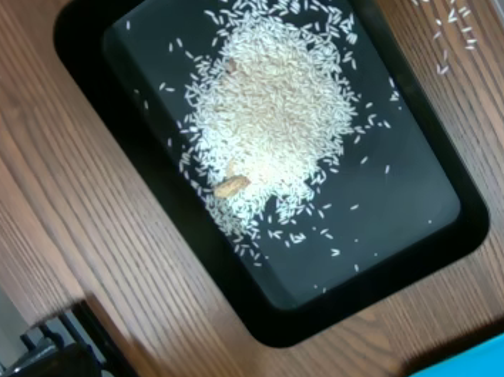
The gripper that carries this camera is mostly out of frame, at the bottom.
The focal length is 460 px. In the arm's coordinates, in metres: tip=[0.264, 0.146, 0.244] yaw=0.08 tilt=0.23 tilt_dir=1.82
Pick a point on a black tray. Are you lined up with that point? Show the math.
Black tray: at (416, 226)
Where the gripper would land: (335, 175)
Gap right in the image ~ 0.061 m
Gap up in the image ~ -0.037 m
Image right, in the arm's axes = (cos(yaw), sin(yaw)) = (cos(0.08), sin(0.08)) = (0.997, 0.080)
Image up, in the arm's axes = (-sin(yaw), cos(yaw)) = (-0.080, 0.997)
Move = gap right * image right + gap up * image up = 0.061 * (0.997, 0.080) + (-0.037) * (-0.080, 0.997) = (0.064, -0.032) m
New position = tip + move = (0.264, 0.146) + (0.064, -0.032) = (0.328, 0.114) m
Distance to move = sqrt(0.064**2 + (-0.032)**2) = 0.072 m
Lined up (within 0.02 m)? 0.072 >= 0.02, so no
